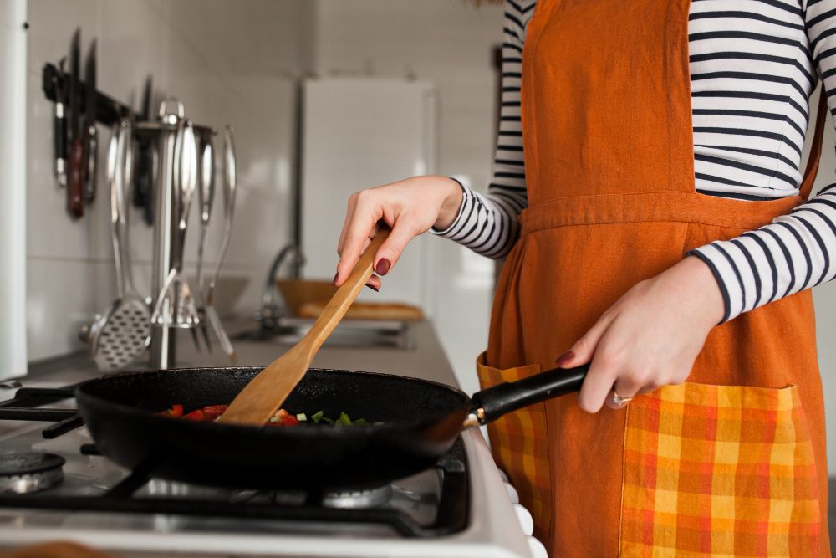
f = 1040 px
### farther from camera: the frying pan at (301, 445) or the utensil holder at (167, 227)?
The utensil holder

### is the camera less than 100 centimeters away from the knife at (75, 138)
Nope

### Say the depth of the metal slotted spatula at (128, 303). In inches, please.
Roughly 53.2 inches

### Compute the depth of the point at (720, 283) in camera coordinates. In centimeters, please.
Roughly 92.7 centimeters

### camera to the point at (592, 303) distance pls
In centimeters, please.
Roughly 107.2 centimeters

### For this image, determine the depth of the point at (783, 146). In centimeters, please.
Roughly 104.1 centimeters

